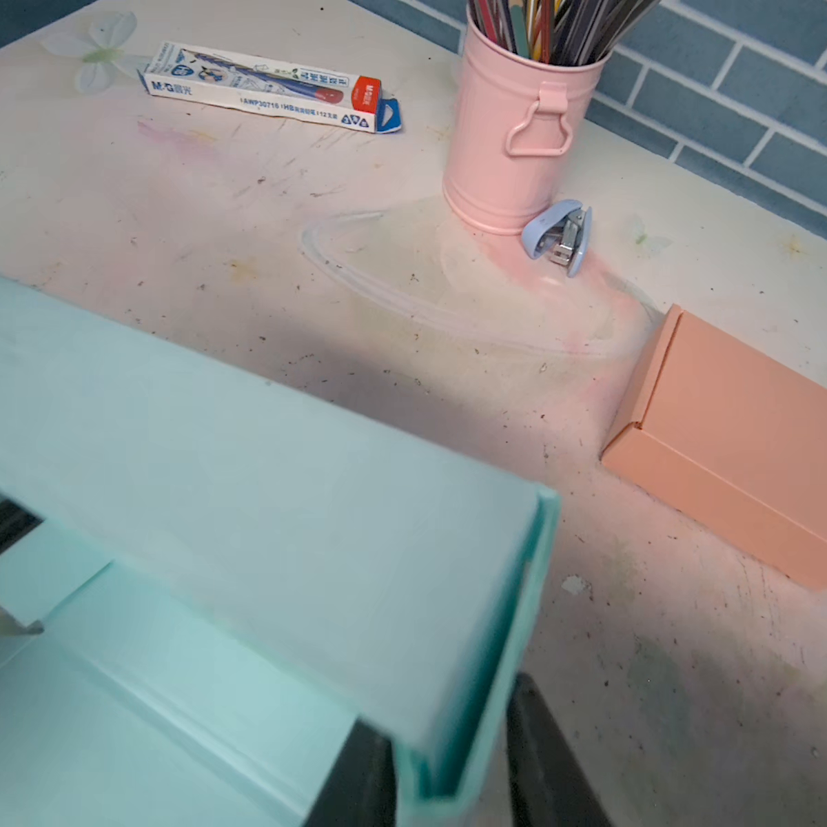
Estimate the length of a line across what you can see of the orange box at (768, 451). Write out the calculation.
Physical span ≈ 11.3 cm
Edges: (721, 537), (809, 380)
Span in the image = √((809 − 721)² + (537 − 380)²) = 180 px
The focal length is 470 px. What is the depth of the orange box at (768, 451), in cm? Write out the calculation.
Distance = focal length × physical span ÷ span in the image = 470 × 11.3 ÷ 180 = 29.5 cm
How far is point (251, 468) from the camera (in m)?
0.095
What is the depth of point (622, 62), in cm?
44.3
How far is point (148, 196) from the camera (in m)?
0.338
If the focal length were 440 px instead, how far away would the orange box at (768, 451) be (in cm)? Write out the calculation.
Distance = focal length × physical span ÷ span in the image = 440 × 11.3 ÷ 180 = 27.6 cm
